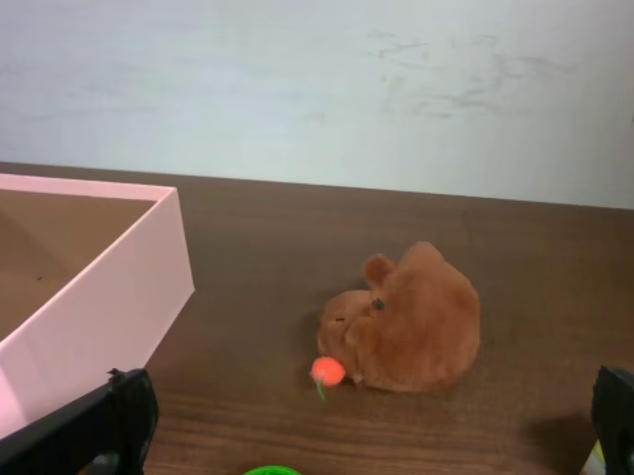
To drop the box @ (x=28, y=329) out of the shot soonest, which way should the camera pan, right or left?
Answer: Right
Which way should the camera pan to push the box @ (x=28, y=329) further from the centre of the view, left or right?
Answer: Right
